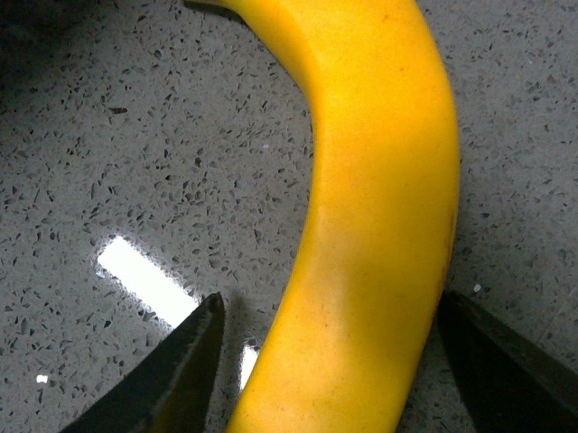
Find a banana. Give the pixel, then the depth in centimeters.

(380, 208), 7.4cm

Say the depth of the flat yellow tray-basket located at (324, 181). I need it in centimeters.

I can't see the flat yellow tray-basket here.

